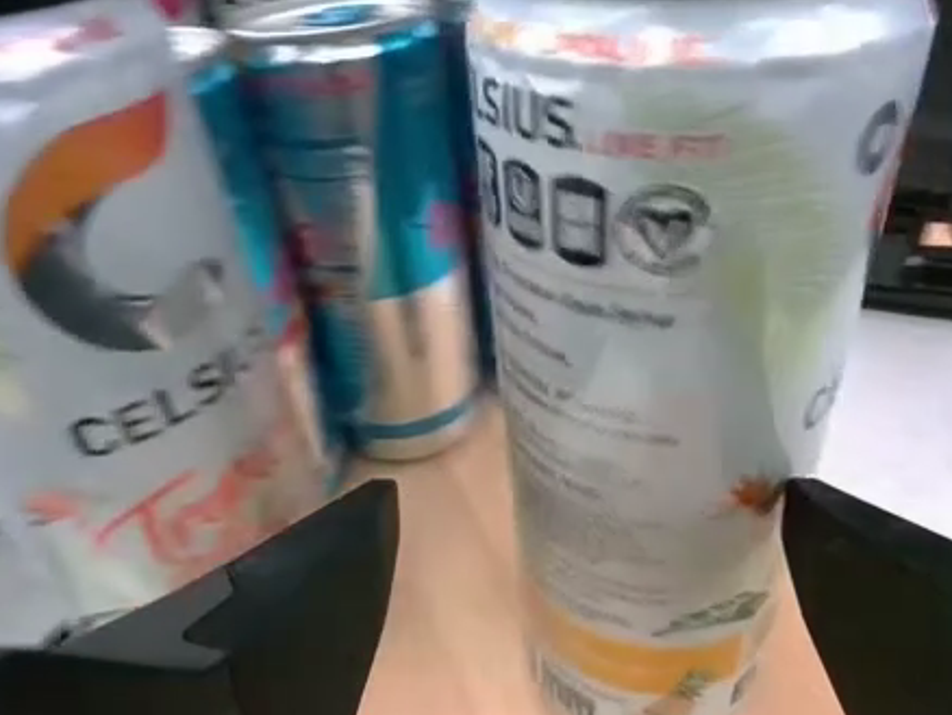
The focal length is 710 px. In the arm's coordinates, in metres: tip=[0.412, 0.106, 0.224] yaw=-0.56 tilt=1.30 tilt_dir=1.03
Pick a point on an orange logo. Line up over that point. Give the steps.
Orange logo: at (46, 294)
Going straight down, the gripper lands at: (584, 507)
Error right in the picture ≈ -0.070 m
Error up in the picture ≈ 0.002 m
Picture right, in the arm's axes = (cos(yaw), sin(yaw)) = (cos(-0.56), sin(-0.56)) = (0.847, -0.531)
Picture up, in the arm's axes = (-sin(yaw), cos(yaw)) = (0.531, 0.847)
Move = error right × picture right + error up × picture up = -0.070 × (0.847, -0.531) + 0.002 × (0.531, 0.847) = (-0.058, 0.039) m
Target = tip + move = (0.412, 0.106) + (-0.058, 0.039) = (0.354, 0.145) m
Distance to move = √((-0.058)² + 0.039²) = 0.070 m
Lined up before moving (within 0.02 m)? 0.070 ≥ 0.02, so no
